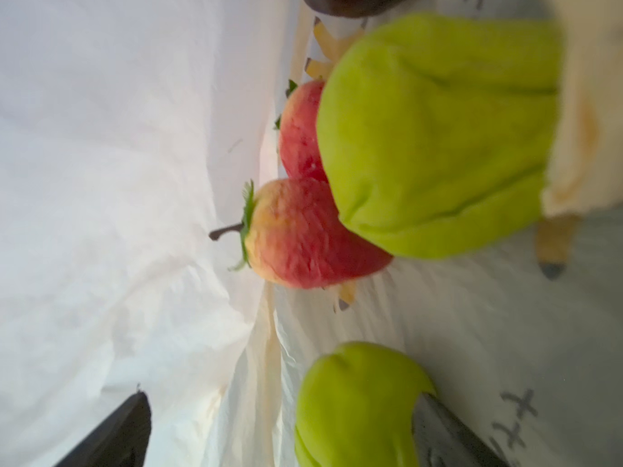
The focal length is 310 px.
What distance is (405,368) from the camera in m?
0.128

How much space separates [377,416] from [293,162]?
123mm

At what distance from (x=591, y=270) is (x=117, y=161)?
0.436 meters

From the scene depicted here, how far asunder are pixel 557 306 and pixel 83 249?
1.497ft

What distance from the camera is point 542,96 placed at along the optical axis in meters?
0.075

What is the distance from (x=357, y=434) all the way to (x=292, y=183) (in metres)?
0.099

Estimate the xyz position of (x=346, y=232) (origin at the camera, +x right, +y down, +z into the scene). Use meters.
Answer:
(0.014, 0.000, 0.129)

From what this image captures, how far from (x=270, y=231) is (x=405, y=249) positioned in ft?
0.204

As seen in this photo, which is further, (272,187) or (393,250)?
(272,187)

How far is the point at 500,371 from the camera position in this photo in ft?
0.356

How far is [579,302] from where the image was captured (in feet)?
0.285

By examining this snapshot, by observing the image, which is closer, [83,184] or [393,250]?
[393,250]

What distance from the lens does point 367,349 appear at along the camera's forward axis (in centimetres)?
13.5

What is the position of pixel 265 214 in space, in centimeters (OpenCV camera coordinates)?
(-2.2, -0.8, 14.1)

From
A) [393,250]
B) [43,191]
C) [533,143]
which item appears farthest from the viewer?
[43,191]

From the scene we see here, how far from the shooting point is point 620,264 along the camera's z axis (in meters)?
0.079

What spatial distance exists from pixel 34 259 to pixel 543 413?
47.3 cm

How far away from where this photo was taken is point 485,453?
7.4cm

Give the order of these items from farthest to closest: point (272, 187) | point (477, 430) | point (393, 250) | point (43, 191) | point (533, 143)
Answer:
point (43, 191), point (272, 187), point (477, 430), point (393, 250), point (533, 143)

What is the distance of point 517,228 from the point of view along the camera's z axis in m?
0.086

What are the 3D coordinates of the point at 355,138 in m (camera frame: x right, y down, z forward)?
(0.012, -0.025, 0.088)

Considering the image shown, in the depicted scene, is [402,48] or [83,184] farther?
[83,184]

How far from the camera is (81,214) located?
360 millimetres
